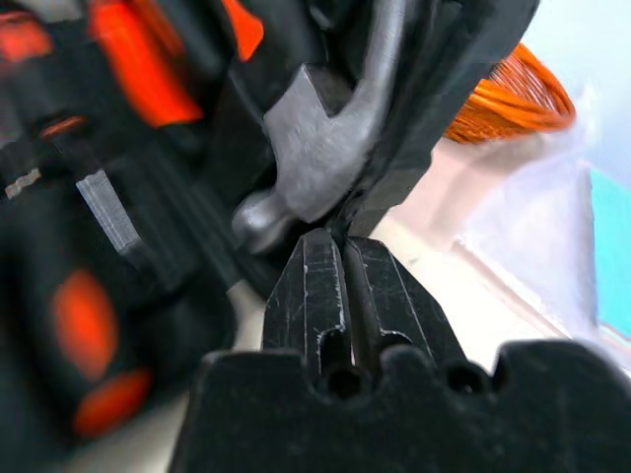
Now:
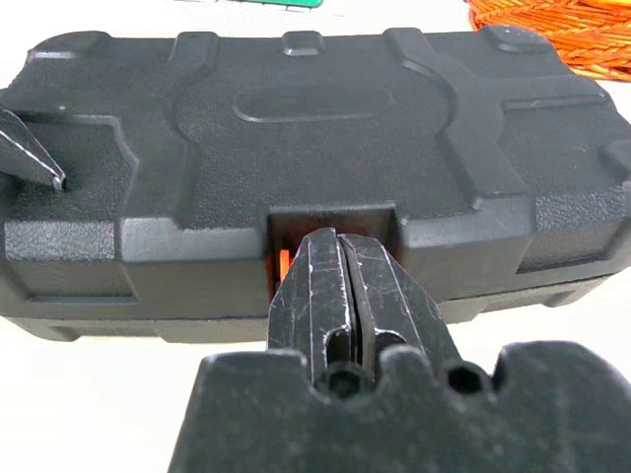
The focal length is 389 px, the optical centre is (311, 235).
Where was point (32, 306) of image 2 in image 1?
out of view
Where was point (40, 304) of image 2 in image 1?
out of view
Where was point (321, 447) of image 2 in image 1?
on the gripper
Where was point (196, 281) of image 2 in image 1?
out of view
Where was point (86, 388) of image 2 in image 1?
out of view
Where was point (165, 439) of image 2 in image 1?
out of view
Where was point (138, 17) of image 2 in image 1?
out of view
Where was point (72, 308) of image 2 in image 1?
out of view
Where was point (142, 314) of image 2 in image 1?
out of view
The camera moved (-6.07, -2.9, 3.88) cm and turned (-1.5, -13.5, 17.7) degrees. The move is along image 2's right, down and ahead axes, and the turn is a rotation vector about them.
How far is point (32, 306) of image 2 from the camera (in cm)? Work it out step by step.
In image 1: out of view, so can't triangulate
Depth ≈ 11.7 cm
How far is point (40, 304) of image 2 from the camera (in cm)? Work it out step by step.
In image 1: out of view, so can't triangulate
Depth ≈ 11.7 cm
